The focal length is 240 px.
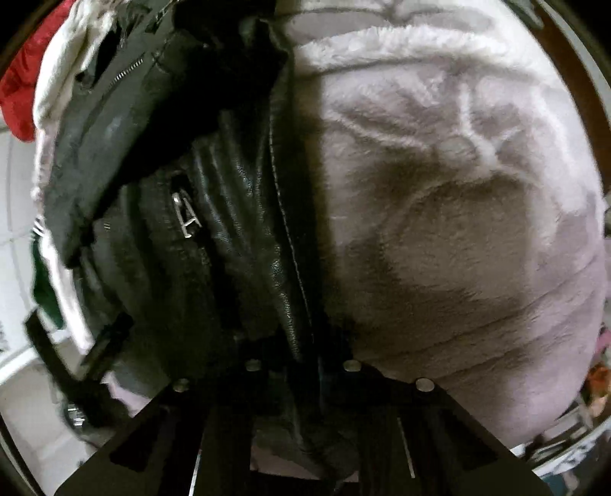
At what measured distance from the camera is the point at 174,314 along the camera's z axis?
127 mm

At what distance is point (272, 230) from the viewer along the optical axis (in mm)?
98

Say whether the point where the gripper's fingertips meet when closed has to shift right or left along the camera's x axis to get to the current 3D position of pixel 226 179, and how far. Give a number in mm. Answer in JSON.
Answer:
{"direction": "left", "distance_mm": 37}

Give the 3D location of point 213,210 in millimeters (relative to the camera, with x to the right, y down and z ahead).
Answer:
(-43, -22, 103)

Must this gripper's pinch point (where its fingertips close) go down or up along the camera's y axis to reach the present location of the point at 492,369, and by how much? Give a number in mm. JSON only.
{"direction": "down", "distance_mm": 35}

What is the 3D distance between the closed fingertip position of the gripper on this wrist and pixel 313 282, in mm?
34

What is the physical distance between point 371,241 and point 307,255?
0.092 feet

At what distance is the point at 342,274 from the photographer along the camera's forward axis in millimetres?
105

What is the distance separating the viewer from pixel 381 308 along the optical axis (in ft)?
0.351

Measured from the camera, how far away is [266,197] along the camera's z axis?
0.310ft

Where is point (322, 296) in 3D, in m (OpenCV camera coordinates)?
(0.008, 0.018, 0.109)

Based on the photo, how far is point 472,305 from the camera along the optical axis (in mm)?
94

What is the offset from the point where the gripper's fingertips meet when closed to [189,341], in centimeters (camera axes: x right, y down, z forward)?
(-7.4, 1.7, 0.0)

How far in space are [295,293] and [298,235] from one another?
0.026m

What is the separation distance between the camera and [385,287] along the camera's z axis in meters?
0.104

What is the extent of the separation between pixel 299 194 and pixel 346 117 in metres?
0.039

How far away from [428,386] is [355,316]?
0.053 m

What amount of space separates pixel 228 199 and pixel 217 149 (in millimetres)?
25

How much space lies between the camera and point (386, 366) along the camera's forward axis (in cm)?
11.5

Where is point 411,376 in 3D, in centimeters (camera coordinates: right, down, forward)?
(6.1, 6.9, 11.4)

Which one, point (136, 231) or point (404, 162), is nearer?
point (404, 162)

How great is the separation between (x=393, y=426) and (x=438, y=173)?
0.095m

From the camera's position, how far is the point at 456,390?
0.111 metres

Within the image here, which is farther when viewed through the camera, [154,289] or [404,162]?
[154,289]
